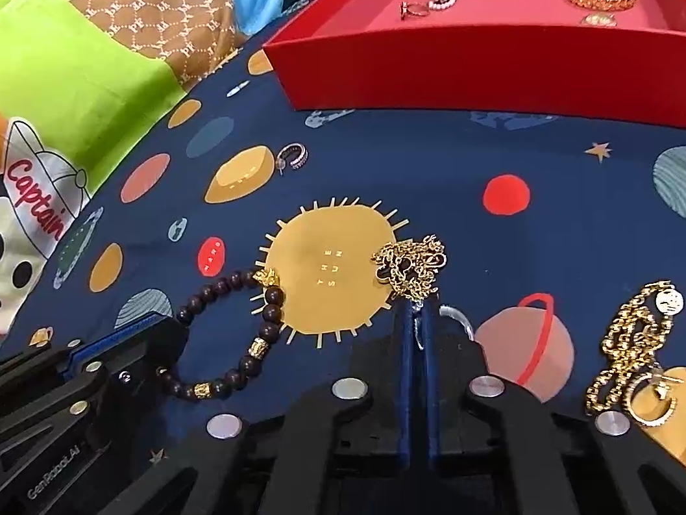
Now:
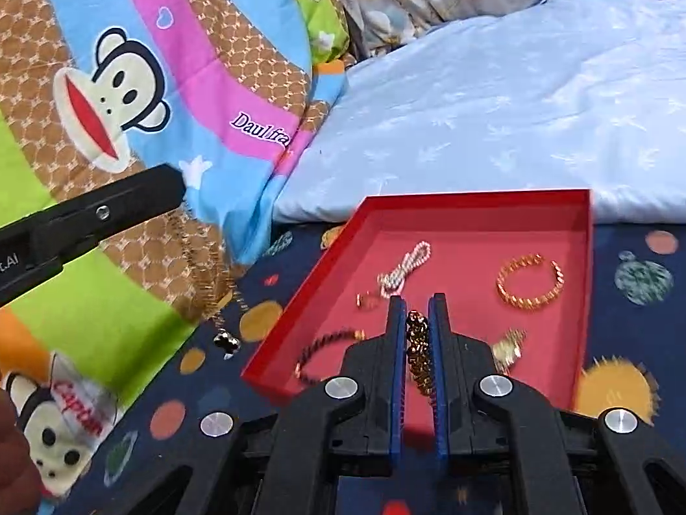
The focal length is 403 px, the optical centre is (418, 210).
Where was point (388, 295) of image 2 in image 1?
[438, 6]
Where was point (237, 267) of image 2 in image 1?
[243, 34]
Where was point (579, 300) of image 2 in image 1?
[658, 9]
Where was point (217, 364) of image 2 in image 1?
[216, 104]
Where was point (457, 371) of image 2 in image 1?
on the gripper
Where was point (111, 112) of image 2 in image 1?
out of view
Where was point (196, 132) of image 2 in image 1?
out of view
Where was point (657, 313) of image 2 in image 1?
out of view
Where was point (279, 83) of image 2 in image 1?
out of view
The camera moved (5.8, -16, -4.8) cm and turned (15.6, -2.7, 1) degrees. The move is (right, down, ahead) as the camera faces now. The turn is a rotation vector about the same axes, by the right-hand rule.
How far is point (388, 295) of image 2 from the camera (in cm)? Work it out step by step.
Match in image 1: (438, 6)
Lens distortion: too large to triangulate
Depth ≈ 37.5 cm
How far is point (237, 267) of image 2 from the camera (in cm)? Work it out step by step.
Match in image 1: (243, 34)
Lens distortion: too large to triangulate
Depth ≈ 48.7 cm
